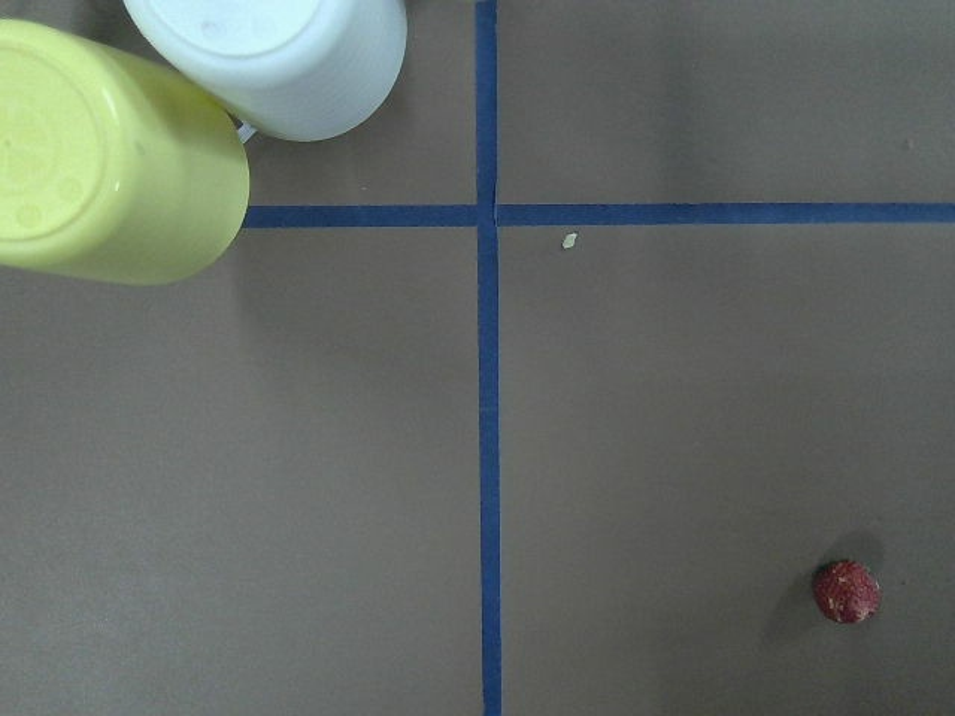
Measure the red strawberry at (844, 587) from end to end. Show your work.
True span ~ 3.0 cm
Edge pixels: (836, 561), (856, 621)
Span in pixels = sqrt((856 - 836)**2 + (621 - 561)**2) = 63 px
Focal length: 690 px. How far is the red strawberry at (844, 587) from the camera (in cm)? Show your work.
Depth = focal length * true span / span in pixels = 690 * 3.0 / 63 = 32.9 cm
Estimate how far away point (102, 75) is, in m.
0.161
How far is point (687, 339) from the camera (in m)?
0.341
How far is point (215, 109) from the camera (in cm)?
22.1
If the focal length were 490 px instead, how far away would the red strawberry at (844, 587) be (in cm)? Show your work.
Depth = focal length * true span / span in pixels = 490 * 3.0 / 63 = 23.3 cm
